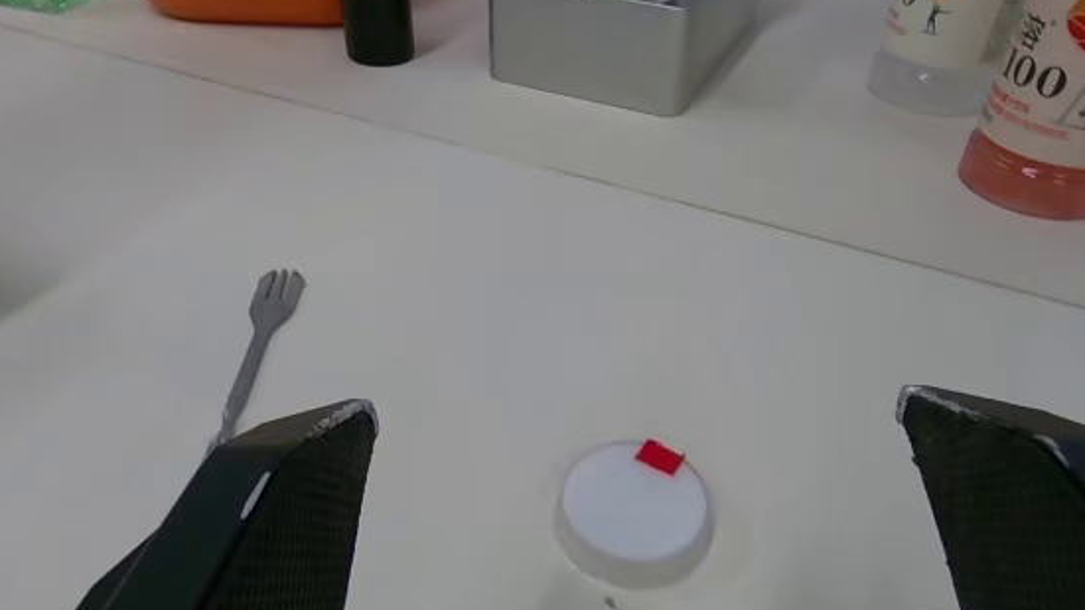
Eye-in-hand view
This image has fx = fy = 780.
Question: Set the gripper width for the white cap located at <632, 520>: how wide is it, in cm? Answer in a sentence.
Answer: In reality, the white cap located at <632, 520> is 3.7 centimeters wide.

Question: Find the depth of the white cap located at <632, 520>. Measure in cm. Answer in a sentence.
Answer: Seen from the camera, the white cap located at <632, 520> lies at a depth of 18.9 centimeters.

